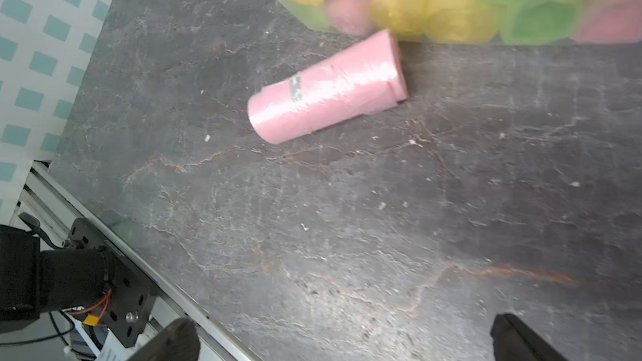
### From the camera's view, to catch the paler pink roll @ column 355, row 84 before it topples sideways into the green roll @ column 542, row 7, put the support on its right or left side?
Right

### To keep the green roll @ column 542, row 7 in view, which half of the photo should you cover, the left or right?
Left

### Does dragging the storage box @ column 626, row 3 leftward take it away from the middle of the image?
No

